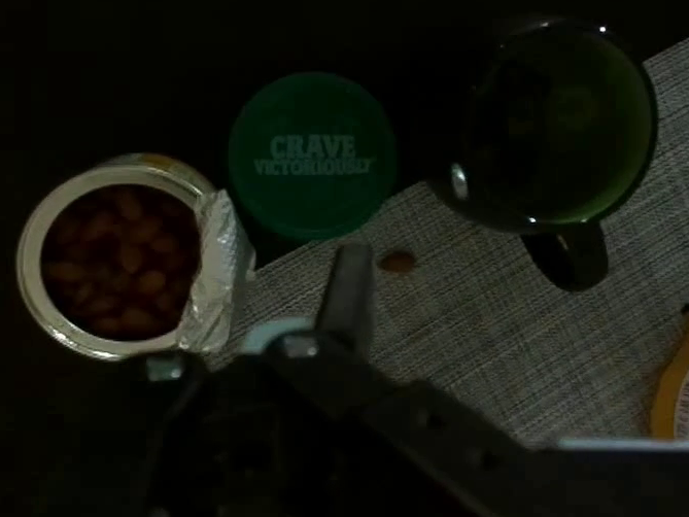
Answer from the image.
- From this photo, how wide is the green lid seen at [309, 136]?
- 8.4cm
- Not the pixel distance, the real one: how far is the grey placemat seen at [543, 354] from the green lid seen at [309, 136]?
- 18.6cm
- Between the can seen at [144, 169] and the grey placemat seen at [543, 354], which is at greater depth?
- the grey placemat
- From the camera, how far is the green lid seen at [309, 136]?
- 38.6cm
